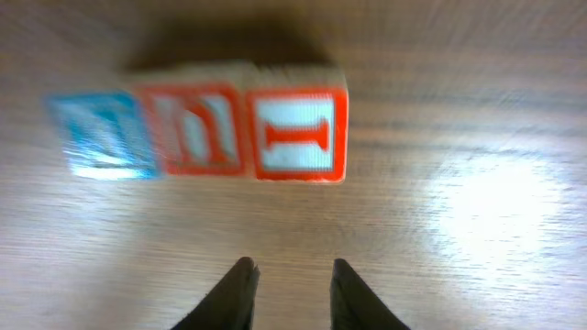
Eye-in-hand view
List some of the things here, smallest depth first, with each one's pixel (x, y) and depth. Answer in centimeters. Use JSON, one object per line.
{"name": "red letter block", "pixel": [300, 134], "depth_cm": 8.9}
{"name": "red letter block", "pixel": [197, 129], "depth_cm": 9.2}

